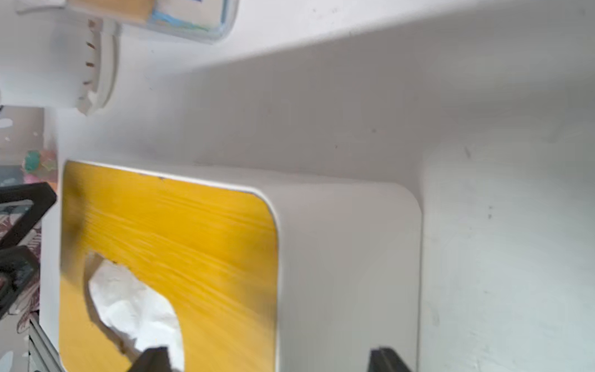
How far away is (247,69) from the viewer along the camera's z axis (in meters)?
0.252

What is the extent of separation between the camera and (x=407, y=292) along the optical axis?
0.168m

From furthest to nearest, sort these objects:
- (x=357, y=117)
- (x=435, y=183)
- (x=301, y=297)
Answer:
(x=357, y=117) > (x=435, y=183) > (x=301, y=297)

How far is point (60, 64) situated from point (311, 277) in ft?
1.259

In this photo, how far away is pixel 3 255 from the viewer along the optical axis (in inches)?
7.30

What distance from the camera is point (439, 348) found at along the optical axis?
176 mm

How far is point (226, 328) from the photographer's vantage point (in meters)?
0.123

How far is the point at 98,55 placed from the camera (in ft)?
1.285

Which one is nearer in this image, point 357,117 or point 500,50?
point 500,50

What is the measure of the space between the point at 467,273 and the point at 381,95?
0.084 meters

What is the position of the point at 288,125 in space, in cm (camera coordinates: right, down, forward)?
(-0.6, -3.6, 23.0)

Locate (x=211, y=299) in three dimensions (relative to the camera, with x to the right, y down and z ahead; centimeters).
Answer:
(-3.0, 3.6, 12.9)

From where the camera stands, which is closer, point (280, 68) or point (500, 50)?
point (500, 50)

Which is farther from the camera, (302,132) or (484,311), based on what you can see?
(302,132)

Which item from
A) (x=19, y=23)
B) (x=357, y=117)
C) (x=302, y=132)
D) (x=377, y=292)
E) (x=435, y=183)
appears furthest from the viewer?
(x=19, y=23)

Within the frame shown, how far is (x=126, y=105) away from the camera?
38.7 cm

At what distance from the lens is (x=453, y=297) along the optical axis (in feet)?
0.560

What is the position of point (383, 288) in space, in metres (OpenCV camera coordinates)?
(0.032, 0.036, 0.152)

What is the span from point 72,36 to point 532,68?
41.2 cm

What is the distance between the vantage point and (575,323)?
14.4cm

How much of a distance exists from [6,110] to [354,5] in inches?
28.77

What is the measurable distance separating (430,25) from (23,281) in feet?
0.784

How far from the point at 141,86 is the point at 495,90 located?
0.322m
